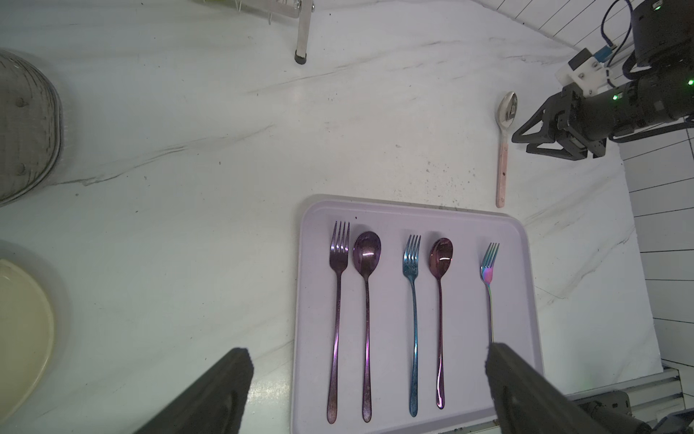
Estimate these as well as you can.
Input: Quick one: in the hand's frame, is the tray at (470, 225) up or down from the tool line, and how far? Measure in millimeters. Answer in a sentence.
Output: The gripper's vertical error to the tray at (470, 225), expressed in its own frame, is 103 mm down.
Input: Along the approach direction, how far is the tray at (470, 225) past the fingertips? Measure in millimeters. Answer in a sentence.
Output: The axial distance from the jaws to the tray at (470, 225) is 285 mm.
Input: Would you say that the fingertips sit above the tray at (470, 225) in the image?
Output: No.
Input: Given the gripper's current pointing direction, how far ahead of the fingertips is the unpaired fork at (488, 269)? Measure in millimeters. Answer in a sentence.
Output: The approach-axis offset between the TCP and the unpaired fork at (488, 269) is 247 mm.
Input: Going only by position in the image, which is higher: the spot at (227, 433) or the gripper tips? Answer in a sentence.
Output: In the image, the gripper tips appear higher than the spot at (227, 433).
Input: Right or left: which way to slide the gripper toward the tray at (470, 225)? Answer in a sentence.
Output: With respect to the fingers, the tray at (470, 225) is located on the right.
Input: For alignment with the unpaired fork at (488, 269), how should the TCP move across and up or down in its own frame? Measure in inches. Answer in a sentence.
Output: To line the gripper up with the unpaired fork at (488, 269) in its own frame, it should move 8.5 in to the right and 6.2 in down.
